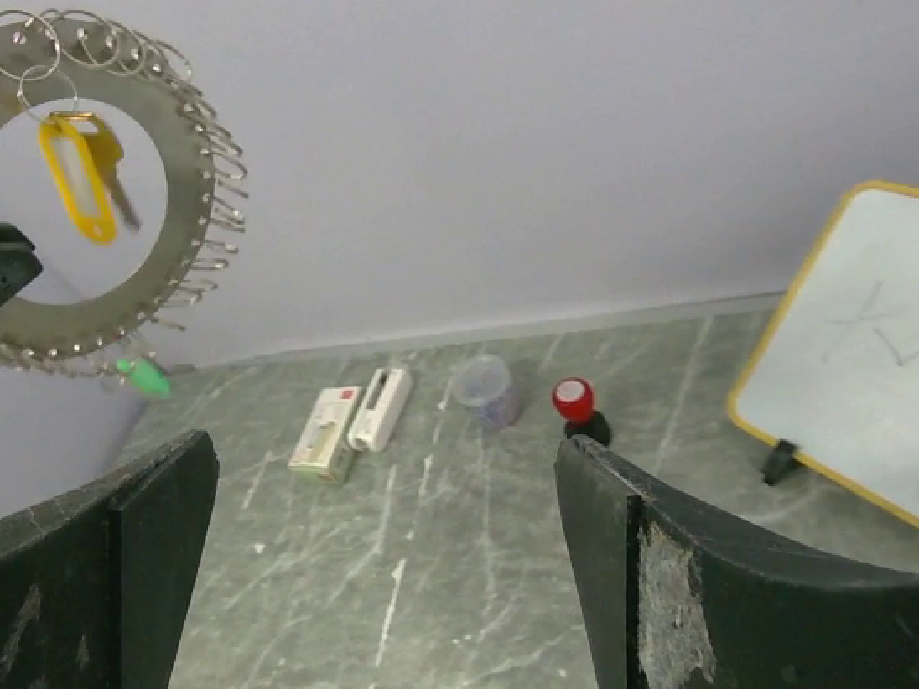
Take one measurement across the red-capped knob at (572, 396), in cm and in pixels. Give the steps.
True size ~ 3.9 cm
Edges: (559, 383), (591, 415)
Apparent size = sqrt((591 - 559)**2 + (415 - 383)**2) = 45 px
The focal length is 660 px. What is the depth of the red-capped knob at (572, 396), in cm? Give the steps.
Depth = focal length * true size / apparent size = 660 * 3.9 / 45 = 57.2 cm
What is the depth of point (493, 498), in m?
0.628
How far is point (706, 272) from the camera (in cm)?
66.2
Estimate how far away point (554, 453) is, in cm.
63.4
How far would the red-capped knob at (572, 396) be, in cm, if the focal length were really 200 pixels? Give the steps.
Depth = focal length * true size / apparent size = 200 * 3.9 / 45 = 17.3 cm
